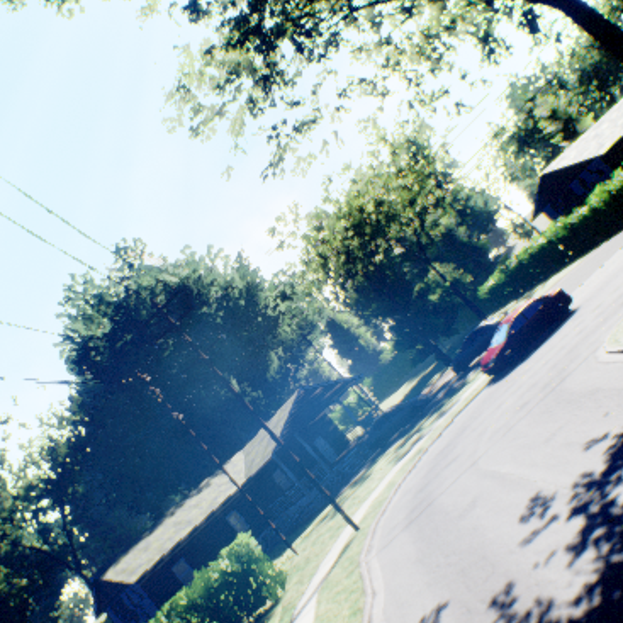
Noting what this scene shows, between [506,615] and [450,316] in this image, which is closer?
[506,615]

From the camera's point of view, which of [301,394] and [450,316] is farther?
[450,316]

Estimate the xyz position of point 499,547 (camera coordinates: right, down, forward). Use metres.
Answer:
(3.43, 4.41, 10.02)

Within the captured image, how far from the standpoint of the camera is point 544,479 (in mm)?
11304

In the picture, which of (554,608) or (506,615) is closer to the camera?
(554,608)

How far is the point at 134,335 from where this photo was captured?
5296 cm

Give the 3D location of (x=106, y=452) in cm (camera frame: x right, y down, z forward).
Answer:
(-2028, 1401, 5045)

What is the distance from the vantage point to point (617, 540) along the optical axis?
24.9 feet

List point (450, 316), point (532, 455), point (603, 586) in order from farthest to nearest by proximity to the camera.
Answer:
point (450, 316)
point (532, 455)
point (603, 586)

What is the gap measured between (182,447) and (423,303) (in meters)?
30.6

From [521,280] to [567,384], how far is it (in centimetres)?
4043

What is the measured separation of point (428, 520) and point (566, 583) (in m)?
7.42

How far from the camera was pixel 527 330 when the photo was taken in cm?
2534

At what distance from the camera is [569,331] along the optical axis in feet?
73.0

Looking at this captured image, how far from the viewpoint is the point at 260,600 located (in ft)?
63.4

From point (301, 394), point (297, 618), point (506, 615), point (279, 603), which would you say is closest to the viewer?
point (506, 615)

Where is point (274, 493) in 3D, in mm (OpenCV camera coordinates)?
(-2829, 13348, 38164)

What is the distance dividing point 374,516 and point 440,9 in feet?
54.7

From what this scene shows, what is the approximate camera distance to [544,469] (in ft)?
38.7

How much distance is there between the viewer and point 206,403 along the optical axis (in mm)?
50796

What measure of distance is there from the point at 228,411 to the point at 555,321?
32162 millimetres

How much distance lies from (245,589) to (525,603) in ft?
47.1

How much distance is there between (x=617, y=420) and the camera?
11.3 meters
